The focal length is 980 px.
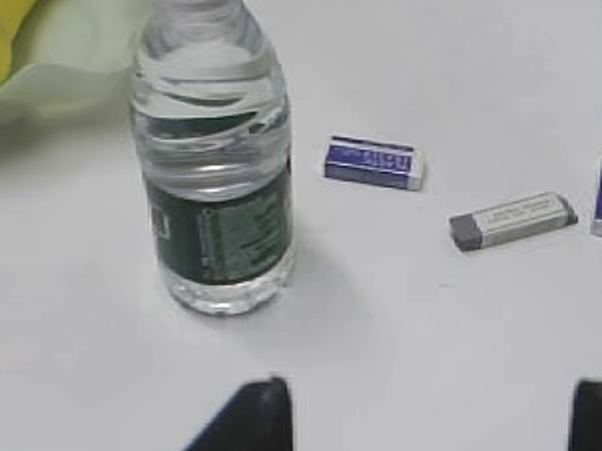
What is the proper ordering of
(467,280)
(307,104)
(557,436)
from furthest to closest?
(307,104) → (467,280) → (557,436)

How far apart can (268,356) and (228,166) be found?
9.5 cm

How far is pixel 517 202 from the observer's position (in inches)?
18.07

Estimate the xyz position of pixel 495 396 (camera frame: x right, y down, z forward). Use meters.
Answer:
(0.081, 0.071, 0.404)

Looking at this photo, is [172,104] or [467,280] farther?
[467,280]

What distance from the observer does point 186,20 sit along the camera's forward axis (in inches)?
12.97

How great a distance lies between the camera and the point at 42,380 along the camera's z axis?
413 mm

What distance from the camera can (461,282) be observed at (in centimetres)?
44.3

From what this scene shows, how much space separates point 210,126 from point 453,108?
204 mm

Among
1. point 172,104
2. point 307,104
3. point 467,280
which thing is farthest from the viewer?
point 307,104

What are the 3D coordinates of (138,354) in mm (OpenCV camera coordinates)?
(-67, 53, 420)

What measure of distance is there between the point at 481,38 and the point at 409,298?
19.2cm

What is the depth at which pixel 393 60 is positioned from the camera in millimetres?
542

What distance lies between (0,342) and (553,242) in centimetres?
24.8

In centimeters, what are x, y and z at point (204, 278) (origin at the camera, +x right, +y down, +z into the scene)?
(-3.9, 2.2, 41.1)

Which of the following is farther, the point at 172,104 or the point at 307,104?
the point at 307,104

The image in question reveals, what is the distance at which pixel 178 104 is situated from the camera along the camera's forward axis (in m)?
0.344

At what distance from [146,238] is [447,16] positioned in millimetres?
230

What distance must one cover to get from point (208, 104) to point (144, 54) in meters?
0.028

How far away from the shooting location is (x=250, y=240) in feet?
1.308

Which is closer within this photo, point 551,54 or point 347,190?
point 347,190

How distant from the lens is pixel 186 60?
0.337 m

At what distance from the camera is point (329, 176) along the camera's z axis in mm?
486
